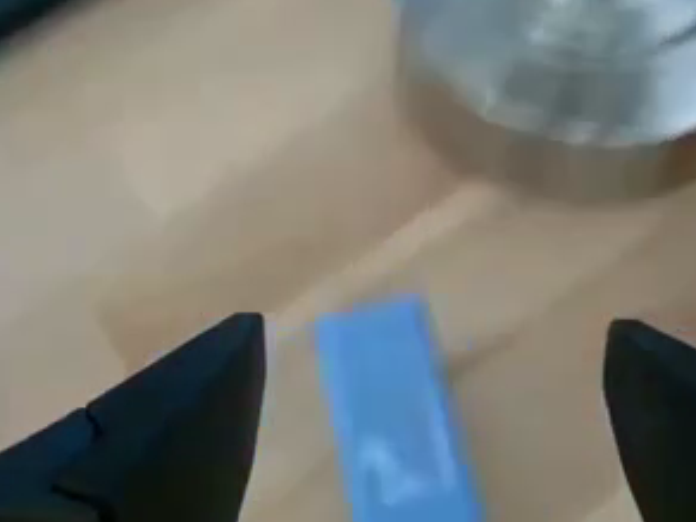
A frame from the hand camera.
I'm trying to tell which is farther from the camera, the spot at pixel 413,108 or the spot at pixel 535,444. The spot at pixel 413,108
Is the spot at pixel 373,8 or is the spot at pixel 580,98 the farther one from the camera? The spot at pixel 373,8
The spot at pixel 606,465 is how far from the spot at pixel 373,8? 16.7 cm
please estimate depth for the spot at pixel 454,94 21.4 cm
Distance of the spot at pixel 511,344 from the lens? 21.9 cm
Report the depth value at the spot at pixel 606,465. 20.4 cm
